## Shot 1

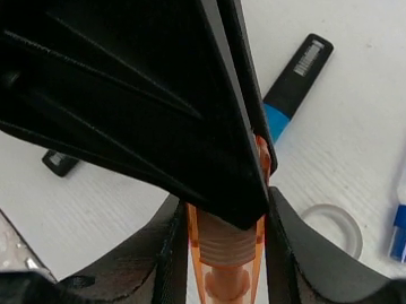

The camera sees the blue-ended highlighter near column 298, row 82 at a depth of 343 millimeters.
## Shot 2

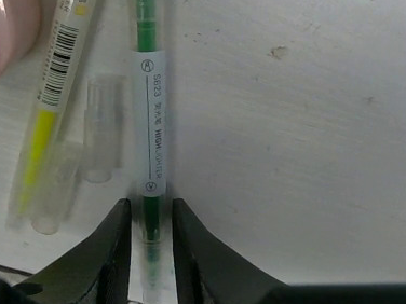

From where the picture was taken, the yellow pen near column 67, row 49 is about 115 millimeters away.
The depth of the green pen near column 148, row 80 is 122 millimeters.
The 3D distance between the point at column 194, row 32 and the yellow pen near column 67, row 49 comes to 36 millimeters.
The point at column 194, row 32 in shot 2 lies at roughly 121 millimeters from the camera.
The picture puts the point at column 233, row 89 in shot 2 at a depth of 130 millimeters.
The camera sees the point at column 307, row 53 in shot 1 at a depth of 347 millimeters.
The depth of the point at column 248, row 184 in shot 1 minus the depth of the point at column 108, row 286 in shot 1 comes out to 48 millimeters.
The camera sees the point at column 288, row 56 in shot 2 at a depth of 125 millimeters.
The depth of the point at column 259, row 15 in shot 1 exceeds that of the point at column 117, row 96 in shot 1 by 268 millimeters.
